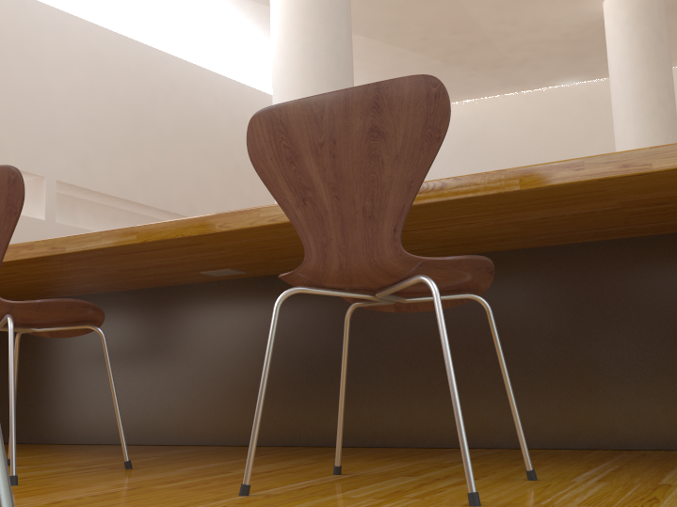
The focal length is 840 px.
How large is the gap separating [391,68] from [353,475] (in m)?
6.25

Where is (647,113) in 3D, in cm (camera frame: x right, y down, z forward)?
(217, -99, 603)

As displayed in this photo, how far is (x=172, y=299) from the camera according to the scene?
9.62 feet

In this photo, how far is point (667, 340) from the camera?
2.21 meters

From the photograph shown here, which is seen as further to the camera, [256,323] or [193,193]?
[193,193]

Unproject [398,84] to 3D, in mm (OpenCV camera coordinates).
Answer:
(100, -282, 1400)

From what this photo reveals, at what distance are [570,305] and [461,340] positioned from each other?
0.32 meters

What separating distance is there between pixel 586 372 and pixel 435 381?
0.43m

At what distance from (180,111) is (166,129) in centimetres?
25

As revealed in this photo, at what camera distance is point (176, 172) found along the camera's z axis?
238 inches

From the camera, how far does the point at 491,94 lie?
834 centimetres

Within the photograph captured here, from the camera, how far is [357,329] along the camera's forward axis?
2600 millimetres

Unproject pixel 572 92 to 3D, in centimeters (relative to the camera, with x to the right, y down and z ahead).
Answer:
(221, -152, 805)

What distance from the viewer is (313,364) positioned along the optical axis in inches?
104

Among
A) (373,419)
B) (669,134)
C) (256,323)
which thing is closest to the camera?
(373,419)

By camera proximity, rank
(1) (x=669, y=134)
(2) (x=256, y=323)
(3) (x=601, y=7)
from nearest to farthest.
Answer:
1. (2) (x=256, y=323)
2. (1) (x=669, y=134)
3. (3) (x=601, y=7)

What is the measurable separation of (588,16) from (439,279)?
5798mm

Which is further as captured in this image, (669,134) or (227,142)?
(227,142)

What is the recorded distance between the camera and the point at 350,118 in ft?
4.69

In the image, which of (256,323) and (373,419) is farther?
(256,323)

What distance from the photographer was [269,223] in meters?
1.93

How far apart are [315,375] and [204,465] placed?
659 mm

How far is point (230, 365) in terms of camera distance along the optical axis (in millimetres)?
2789
